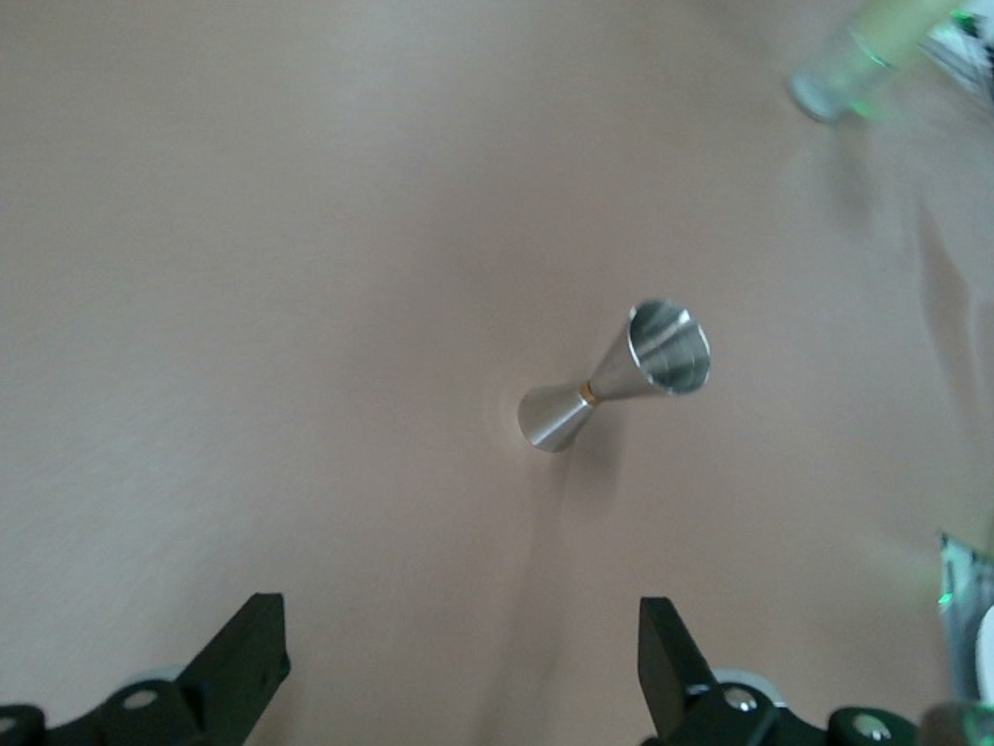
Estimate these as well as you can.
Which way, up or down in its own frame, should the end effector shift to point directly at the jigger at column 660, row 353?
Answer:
up
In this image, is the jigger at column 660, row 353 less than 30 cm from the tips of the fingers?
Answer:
yep
